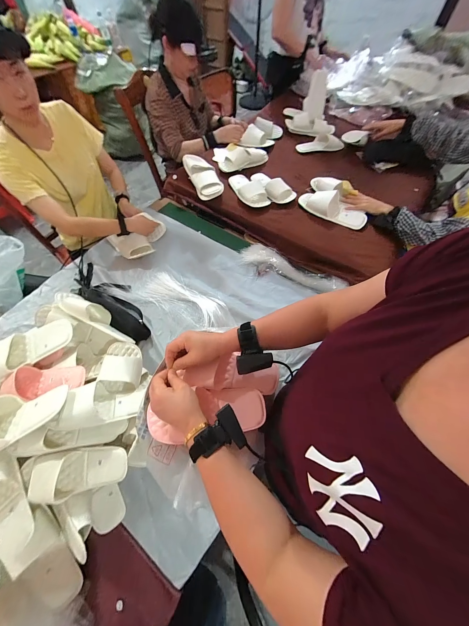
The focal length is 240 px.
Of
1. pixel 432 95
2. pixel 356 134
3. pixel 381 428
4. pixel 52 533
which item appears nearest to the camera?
pixel 381 428

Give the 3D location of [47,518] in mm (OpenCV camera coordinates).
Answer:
(-405, 447, 514)

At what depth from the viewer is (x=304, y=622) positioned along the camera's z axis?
8.83 inches

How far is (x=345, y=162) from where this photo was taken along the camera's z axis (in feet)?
3.76

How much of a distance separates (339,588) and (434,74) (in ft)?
7.15

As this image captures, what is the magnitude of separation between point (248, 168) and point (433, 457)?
1.24m

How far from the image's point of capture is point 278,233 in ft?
3.05

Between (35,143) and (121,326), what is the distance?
741 mm

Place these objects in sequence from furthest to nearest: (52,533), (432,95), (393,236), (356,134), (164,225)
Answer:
(432,95) → (356,134) → (164,225) → (393,236) → (52,533)

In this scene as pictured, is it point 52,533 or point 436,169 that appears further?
point 436,169

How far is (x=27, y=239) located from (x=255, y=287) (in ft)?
6.68

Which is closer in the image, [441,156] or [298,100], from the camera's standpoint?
[441,156]

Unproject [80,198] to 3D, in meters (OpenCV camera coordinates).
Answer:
(-0.619, -0.460, 0.952)

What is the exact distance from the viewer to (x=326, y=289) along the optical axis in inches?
34.35

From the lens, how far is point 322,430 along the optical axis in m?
0.25

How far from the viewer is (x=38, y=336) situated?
0.65m

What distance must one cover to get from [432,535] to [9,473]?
0.71 m

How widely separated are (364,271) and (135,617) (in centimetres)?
109.7

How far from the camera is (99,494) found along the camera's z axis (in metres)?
0.58

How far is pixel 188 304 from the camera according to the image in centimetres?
85.5

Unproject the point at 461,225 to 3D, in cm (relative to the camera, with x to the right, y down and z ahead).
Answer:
(77.6, -29.9, 81.0)

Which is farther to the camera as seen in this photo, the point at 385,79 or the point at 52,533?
the point at 385,79

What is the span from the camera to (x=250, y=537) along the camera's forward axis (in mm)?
291
